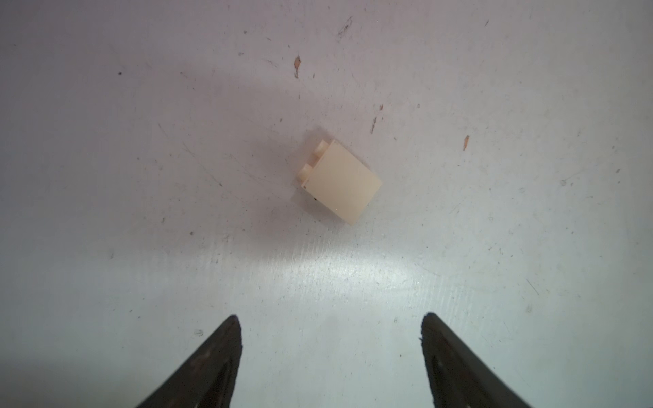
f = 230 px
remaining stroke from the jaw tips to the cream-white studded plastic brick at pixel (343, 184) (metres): 0.059
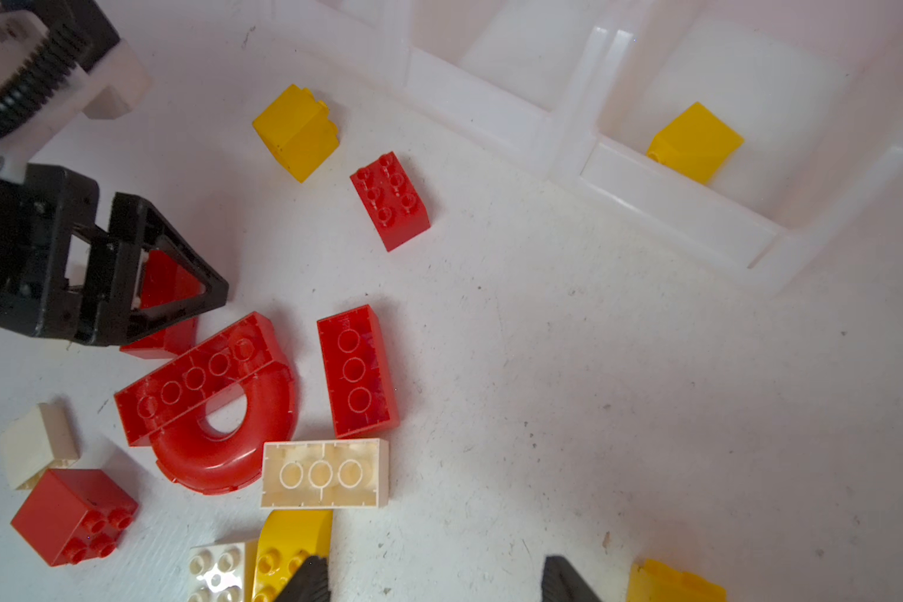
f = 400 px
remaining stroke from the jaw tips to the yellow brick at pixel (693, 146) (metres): 0.167
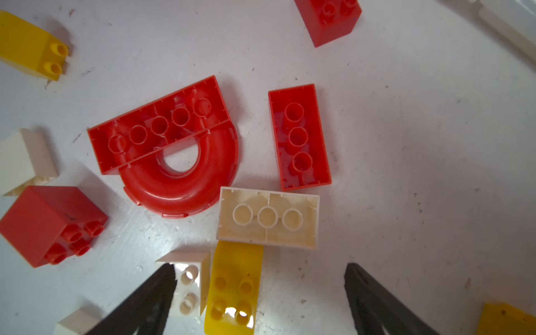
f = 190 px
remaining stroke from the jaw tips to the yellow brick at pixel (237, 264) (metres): 0.022
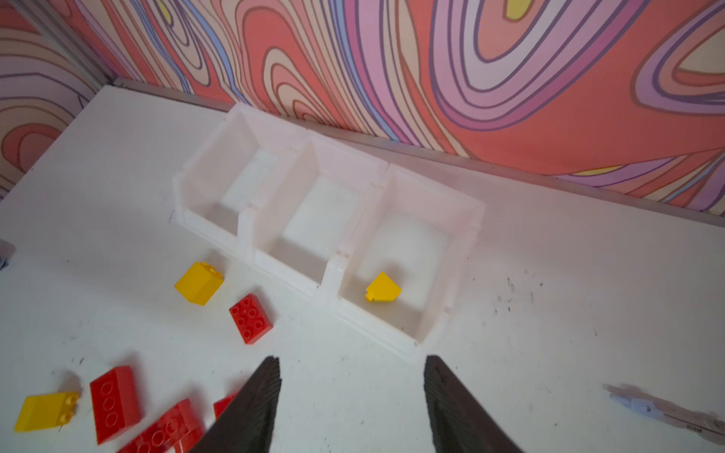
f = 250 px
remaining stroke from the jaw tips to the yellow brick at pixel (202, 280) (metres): 0.198
